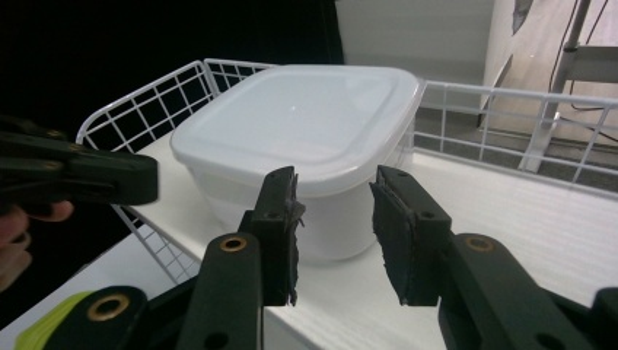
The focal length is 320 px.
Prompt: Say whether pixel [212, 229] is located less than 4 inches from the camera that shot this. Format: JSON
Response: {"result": false}

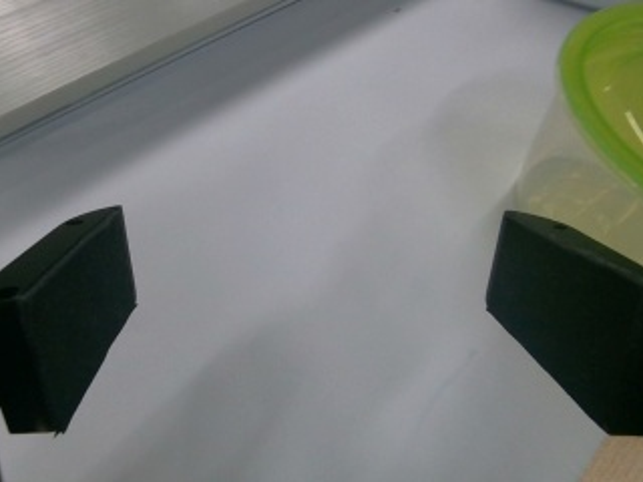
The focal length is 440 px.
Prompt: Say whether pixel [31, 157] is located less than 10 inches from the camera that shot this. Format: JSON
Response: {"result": true}

